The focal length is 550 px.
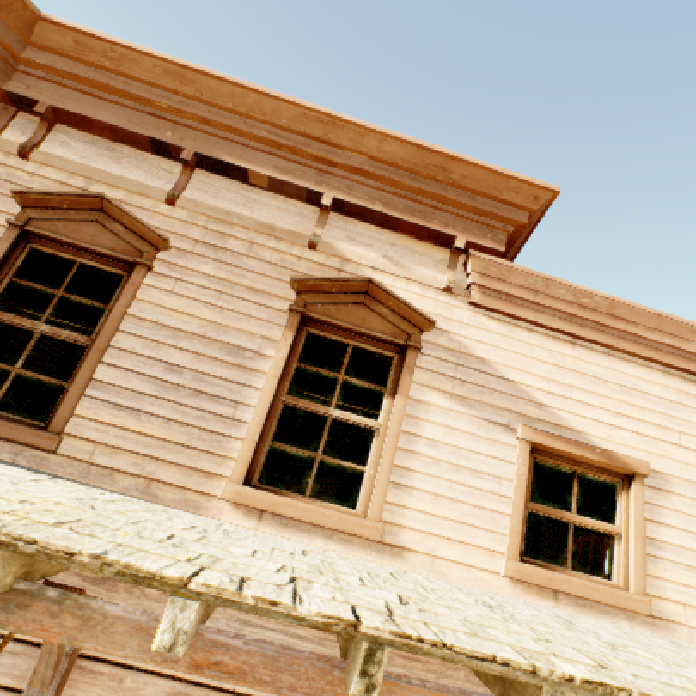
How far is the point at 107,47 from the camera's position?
566 centimetres

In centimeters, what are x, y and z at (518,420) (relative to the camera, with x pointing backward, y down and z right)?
(-495, 68, 158)

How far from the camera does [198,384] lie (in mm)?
4675

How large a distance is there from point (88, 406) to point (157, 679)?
6.85 feet

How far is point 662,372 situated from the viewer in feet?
17.9

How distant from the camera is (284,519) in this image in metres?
4.23

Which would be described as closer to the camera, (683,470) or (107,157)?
(683,470)

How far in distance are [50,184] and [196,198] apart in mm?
1299

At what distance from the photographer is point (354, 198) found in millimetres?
5642

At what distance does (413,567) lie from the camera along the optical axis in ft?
13.7

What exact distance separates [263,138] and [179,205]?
107 cm

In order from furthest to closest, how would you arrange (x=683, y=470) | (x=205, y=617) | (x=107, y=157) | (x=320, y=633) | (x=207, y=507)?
1. (x=107, y=157)
2. (x=683, y=470)
3. (x=207, y=507)
4. (x=320, y=633)
5. (x=205, y=617)

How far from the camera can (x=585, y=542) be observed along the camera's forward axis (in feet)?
21.6

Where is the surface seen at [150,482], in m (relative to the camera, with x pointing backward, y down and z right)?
(-4.23, 1.04, -1.50)

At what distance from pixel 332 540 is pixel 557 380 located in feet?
8.75

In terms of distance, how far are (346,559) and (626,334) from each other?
3.74 meters

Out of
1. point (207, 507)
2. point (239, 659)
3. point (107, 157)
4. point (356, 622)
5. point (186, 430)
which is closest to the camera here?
point (356, 622)

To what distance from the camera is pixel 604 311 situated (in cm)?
553

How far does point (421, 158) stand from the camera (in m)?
5.67

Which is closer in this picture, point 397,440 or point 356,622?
point 356,622

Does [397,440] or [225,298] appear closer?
[397,440]

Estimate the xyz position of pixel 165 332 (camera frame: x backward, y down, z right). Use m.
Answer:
(-4.86, -0.11, -1.55)

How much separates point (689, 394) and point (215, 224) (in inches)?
198
